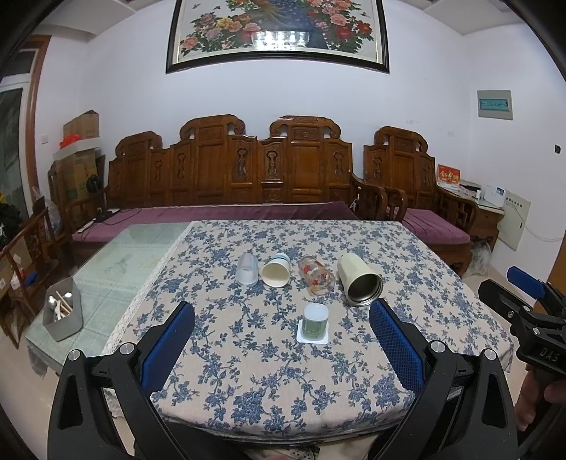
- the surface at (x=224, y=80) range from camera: 1.28 m.
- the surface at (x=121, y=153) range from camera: 1.42 m.
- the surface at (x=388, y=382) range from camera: 0.29 m.
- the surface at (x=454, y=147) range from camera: 1.42 m.
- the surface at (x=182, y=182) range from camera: 1.52 m.
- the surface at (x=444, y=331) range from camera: 0.37 m.
